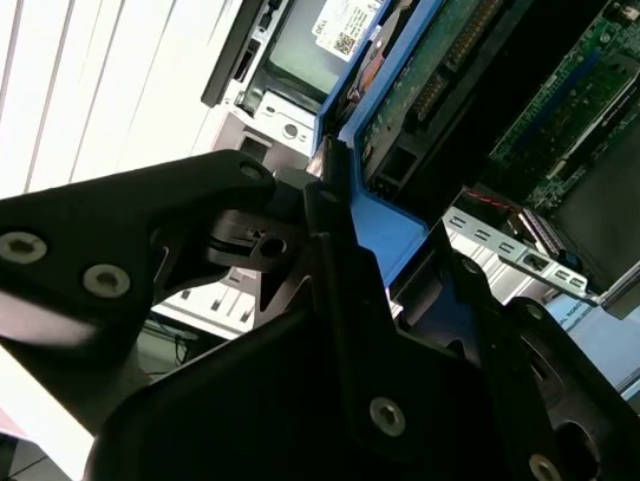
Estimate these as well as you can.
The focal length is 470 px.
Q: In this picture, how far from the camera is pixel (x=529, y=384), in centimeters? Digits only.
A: 8.5
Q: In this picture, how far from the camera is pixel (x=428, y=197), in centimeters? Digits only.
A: 13.1
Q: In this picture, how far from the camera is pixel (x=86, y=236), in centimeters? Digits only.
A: 7.5
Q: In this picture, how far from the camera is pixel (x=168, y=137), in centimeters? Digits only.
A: 47.6
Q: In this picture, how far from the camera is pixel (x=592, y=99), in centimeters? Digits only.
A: 37.1
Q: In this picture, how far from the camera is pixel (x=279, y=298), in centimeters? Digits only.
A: 10.6
